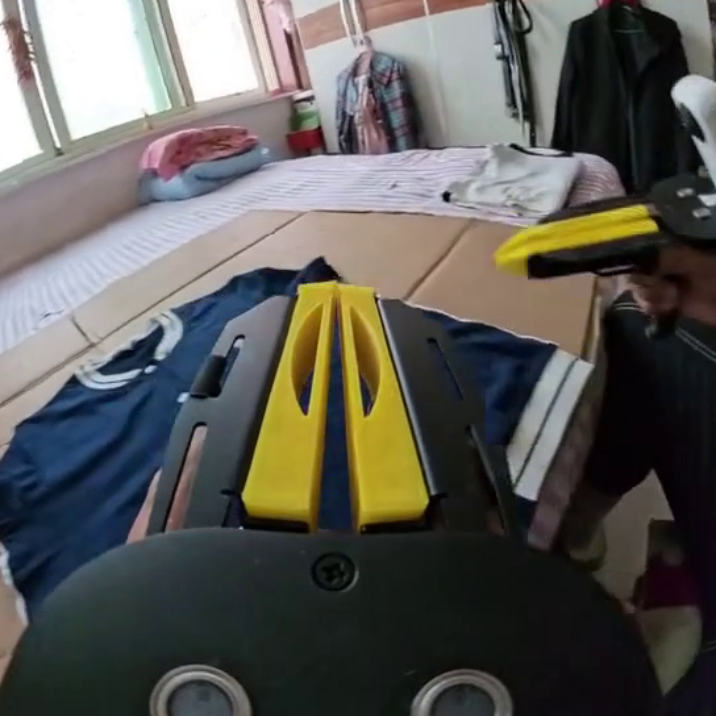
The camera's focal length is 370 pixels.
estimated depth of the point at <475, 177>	41.0 in.
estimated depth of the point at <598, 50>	49.7 in.
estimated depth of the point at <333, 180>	58.9 in.
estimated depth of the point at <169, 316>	29.2 in.
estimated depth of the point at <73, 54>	60.0 in.
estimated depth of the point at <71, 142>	70.1 in.
